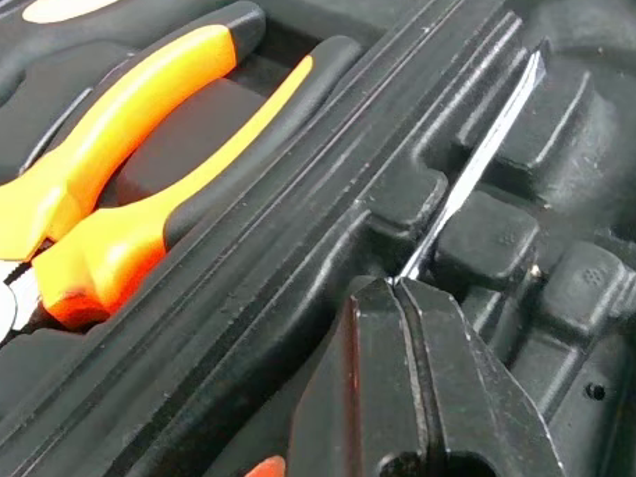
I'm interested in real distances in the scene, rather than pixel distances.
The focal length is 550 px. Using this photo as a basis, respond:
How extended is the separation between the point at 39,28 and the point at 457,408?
158 millimetres

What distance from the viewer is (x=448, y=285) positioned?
10.7 centimetres

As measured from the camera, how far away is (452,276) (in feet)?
0.345

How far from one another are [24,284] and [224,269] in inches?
1.78

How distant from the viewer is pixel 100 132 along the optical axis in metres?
0.129

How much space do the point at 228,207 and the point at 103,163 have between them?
0.039m

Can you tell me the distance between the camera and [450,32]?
0.131m

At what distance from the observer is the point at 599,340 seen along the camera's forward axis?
0.093 m

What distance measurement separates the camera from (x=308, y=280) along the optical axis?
9.8 cm

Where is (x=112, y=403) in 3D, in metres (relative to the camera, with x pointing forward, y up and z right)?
(0.083, -0.025, -0.031)

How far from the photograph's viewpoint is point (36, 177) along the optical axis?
123 mm

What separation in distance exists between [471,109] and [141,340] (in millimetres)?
89

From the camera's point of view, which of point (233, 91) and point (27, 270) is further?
point (233, 91)

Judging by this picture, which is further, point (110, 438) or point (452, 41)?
point (452, 41)

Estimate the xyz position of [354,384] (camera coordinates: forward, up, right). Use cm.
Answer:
(6.4, -1.7, 0.4)

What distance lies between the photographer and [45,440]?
8.0 cm

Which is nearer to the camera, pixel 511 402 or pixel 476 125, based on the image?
pixel 511 402

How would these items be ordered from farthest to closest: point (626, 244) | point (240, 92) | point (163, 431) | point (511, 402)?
point (240, 92) → point (626, 244) → point (163, 431) → point (511, 402)

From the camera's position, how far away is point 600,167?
0.406ft

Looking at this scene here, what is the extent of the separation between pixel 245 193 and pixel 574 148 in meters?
0.078

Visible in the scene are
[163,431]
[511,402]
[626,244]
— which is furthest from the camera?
[626,244]

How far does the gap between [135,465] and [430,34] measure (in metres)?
0.111

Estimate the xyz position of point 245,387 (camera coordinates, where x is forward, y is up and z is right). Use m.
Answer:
(0.090, -0.025, -0.012)
